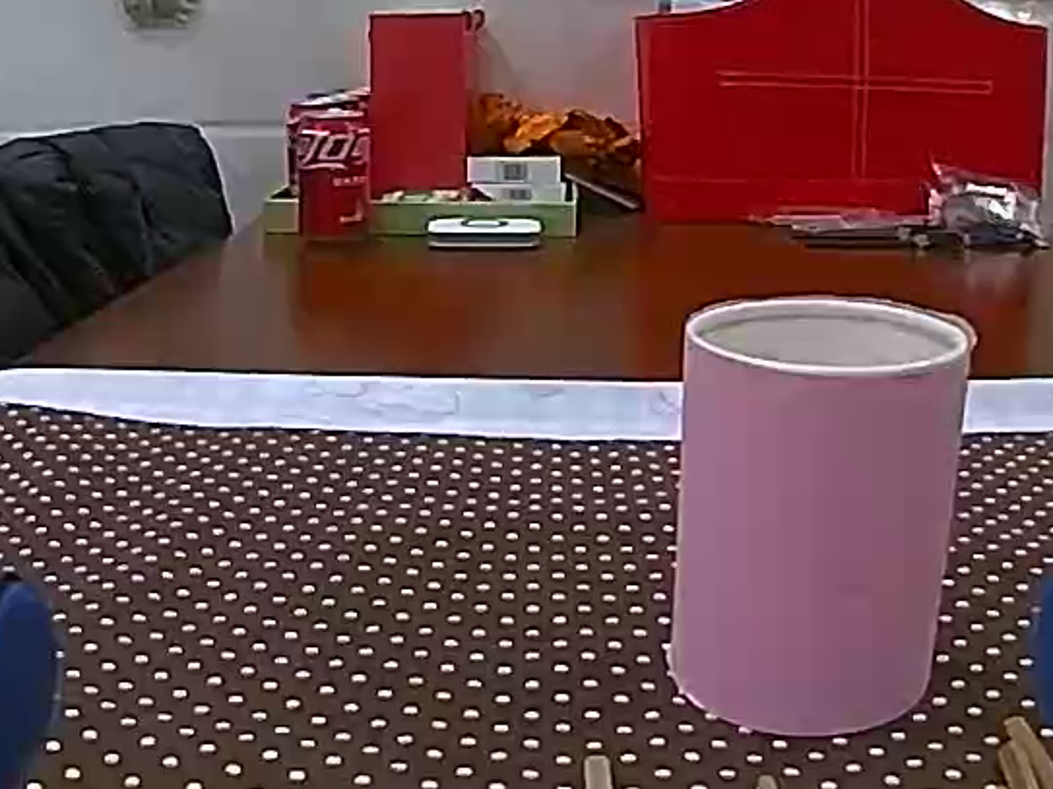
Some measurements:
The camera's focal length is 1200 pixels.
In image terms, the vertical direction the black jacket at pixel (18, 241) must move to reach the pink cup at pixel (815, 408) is down.
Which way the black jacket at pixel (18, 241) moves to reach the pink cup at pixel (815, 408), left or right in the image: right.
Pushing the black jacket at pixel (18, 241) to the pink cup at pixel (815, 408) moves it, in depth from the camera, closer
